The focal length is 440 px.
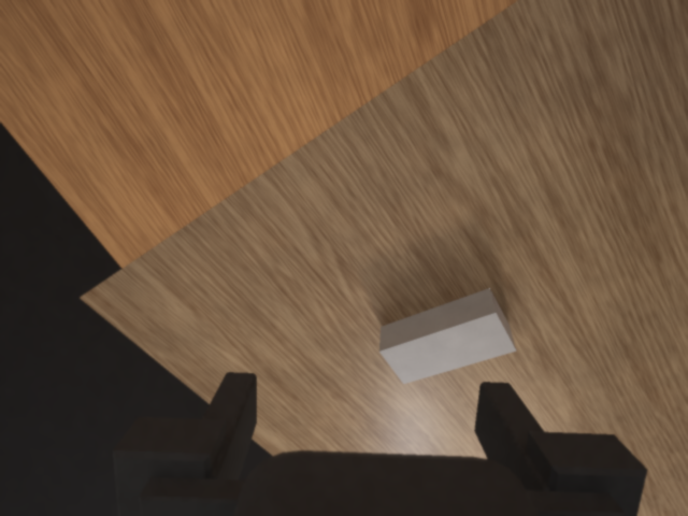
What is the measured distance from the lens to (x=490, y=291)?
0.978 ft

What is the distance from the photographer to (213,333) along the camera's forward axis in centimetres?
35.8

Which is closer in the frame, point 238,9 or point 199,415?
point 238,9

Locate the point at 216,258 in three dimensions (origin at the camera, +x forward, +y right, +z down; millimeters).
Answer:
(314, -90, 0)

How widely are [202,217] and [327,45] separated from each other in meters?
0.14

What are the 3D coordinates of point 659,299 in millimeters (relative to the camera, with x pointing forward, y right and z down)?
(291, 207, 27)

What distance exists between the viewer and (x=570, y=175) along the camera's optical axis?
251mm

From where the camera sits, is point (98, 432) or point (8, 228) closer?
point (8, 228)

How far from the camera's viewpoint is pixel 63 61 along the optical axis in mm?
247

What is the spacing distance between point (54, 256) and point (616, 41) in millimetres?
676

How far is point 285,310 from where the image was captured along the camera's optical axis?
1.097 ft

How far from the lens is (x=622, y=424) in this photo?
1.194 ft

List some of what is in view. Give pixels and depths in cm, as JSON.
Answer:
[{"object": "block", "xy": [446, 338], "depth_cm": 29.8}]

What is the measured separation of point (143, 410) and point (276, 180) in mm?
567

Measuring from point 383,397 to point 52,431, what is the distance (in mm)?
441

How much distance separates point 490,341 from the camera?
11.62 inches

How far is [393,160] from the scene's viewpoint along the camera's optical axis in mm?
258

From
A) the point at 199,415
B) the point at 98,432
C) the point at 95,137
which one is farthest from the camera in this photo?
the point at 199,415
